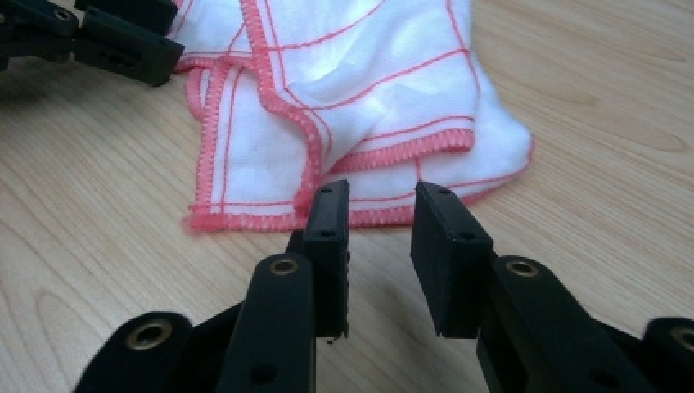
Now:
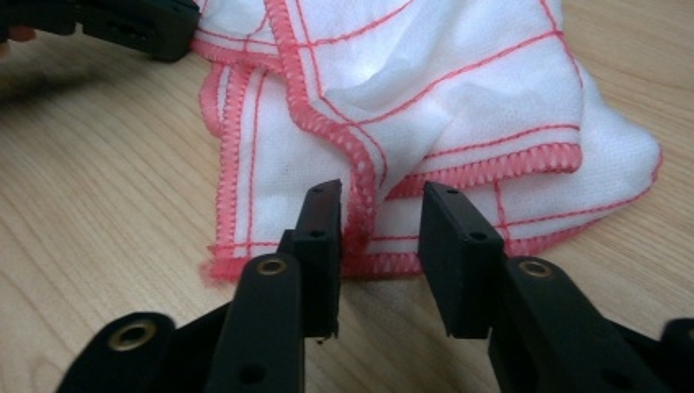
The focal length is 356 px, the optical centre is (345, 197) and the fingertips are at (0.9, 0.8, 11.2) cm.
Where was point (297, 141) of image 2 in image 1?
[264, 124]
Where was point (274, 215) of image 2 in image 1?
[243, 182]
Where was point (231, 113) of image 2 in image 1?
[211, 100]
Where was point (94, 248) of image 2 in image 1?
[89, 206]
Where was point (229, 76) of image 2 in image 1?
[211, 71]
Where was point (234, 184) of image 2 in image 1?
[212, 157]
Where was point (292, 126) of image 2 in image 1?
[261, 112]
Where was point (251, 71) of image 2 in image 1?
[229, 67]
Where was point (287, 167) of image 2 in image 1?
[256, 145]
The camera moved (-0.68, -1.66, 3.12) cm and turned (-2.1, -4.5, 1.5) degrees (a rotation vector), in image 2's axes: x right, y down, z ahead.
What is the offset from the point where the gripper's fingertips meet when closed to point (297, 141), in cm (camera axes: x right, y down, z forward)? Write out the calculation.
In image 1: (264, 124)
Lens distortion: small
Without the rotation = (264, 124) rotated by (2.1, 4.5, -1.5) degrees = (290, 113)
Shift in y = 113 − 141 = -28 px
Pixels from centre = 113 − 197 = -84 px
Depth = (focal length × move down − pixels from centre × move ahead) / shift = (356 × (-1.66) − (-84) × 3.12) / (-28) = (-590.96 − (-262.08)) / (-28) = -328.88 / (-28) = 11.7 cm
Right of the camera = (x − centre x) × depth / focal length = (297 − 345) × 11.7 / 356 = -1.6 cm
Down from the camera = (y − centre y) × depth / focal length = (141 − 197) × 11.7 / 356 = -1.8 cm
From the fingertips = (right, down, depth) − fingertips = (-1.6, -1.8, 11.7) − (0.9, 0.8, 11.2) = (-2.5, -2.6, 0.5) cm
Is that point where the fingertips would close? no
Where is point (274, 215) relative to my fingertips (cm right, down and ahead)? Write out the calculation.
In image 1: (243, 182)
Lens distortion: small
Without the rotation = (243, 182) rotated by (2.1, 4.5, -1.5) degrees = (272, 172)
Shift in y = 172 − 215 = -43 px
Pixels from centre = 172 − 197 = -25 px
Depth = (focal length × move down − pixels from centre × move ahead) / shift = (356 × (-1.66) − (-25) × 3.12) / (-43) = (-590.96 − (-78)) / (-43) = -512.96 / (-43) = 11.9 cm
Right of the camera = (x − centre x) × depth / focal length = (274 − 345) × 11.9 / 356 = -2.4 cm
Down from the camera = (y − centre y) × depth / focal length = (215 − 197) × 11.9 / 356 = 0.6 cm
From the fingertips = (right, down, depth) − fingertips = (-2.4, 0.6, 11.9) − (0.9, 0.8, 11.2) = (-3.3, -0.2, 0.7) cm
Is that point where the fingertips would close? maybe
